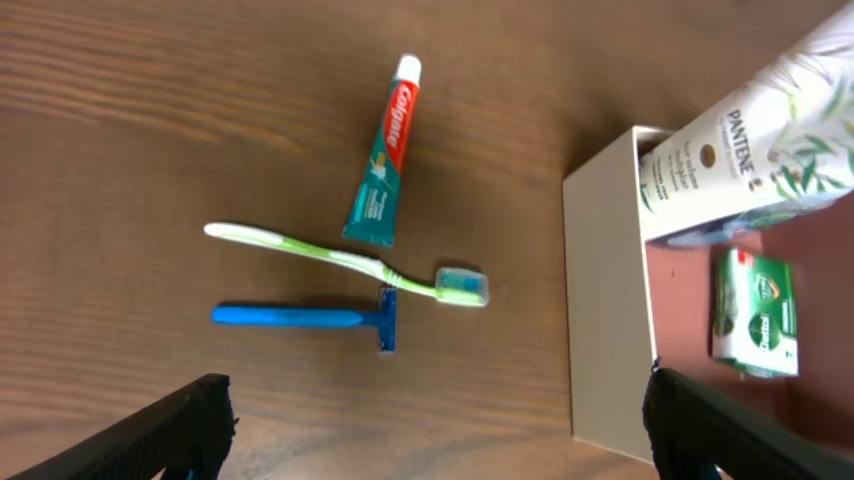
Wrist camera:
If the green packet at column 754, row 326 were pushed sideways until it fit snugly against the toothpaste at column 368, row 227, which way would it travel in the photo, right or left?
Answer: Left
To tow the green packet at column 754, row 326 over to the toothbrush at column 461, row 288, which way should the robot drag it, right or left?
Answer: Left
